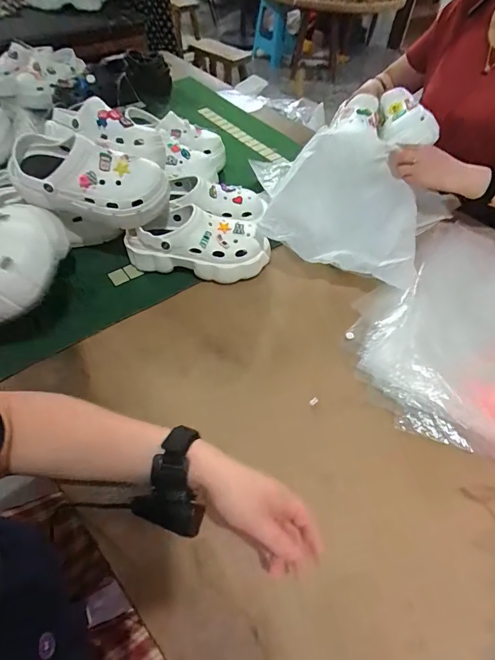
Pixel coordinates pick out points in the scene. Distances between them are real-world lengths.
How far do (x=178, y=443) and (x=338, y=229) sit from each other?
49.7cm

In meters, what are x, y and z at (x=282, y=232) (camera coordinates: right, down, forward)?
(0.061, -0.172, 0.669)

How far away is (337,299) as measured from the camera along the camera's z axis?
26.68 inches

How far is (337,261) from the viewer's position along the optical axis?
661mm

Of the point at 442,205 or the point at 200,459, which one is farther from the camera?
the point at 442,205

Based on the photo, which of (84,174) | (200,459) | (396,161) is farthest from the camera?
(396,161)

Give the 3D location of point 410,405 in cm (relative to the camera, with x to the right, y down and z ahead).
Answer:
(23.7, 11.1, 55.4)

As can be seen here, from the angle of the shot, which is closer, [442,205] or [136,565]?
[136,565]

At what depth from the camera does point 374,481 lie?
0.509 m

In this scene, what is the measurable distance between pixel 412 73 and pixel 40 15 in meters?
1.399

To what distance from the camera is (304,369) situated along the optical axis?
1.958ft

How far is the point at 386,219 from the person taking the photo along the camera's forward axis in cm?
71.9

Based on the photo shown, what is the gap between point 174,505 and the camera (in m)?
0.377

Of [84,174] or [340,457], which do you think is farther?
[84,174]

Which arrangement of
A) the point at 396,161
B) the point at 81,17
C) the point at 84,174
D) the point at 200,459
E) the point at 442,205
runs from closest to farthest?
the point at 200,459 < the point at 84,174 < the point at 396,161 < the point at 442,205 < the point at 81,17

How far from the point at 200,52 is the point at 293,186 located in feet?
5.428

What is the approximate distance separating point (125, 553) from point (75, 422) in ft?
0.638

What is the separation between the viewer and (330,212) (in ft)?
2.307

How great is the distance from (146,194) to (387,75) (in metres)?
0.827

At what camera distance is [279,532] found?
1.147ft

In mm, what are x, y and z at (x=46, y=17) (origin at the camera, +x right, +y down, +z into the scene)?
(-744, -1161, 1410)

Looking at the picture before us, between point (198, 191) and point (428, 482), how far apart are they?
1.963 ft

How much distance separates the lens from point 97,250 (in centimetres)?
72.5
